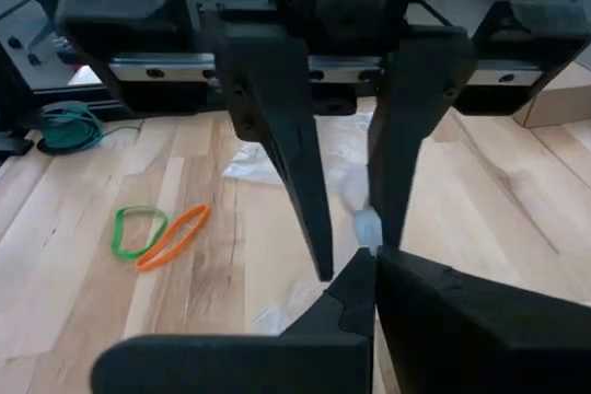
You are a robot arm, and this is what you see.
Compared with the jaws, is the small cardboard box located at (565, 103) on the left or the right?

right

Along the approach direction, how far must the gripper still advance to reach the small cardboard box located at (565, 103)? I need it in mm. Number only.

353

